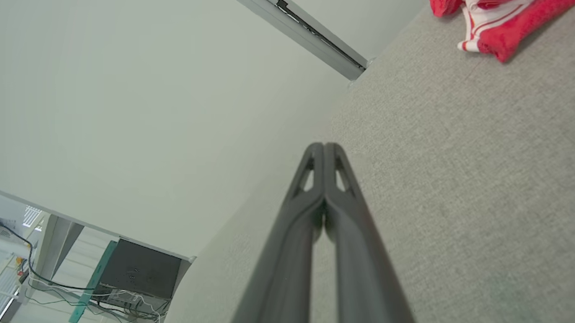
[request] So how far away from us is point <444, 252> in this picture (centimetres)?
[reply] 17.6 centimetres.
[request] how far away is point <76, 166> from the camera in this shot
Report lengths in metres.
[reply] 0.989 metres.
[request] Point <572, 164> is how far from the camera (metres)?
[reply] 0.133 metres.
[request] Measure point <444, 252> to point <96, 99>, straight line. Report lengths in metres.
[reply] 0.883 metres.
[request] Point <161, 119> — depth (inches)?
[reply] 33.2 inches.
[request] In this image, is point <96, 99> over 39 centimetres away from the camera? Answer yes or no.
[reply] Yes.
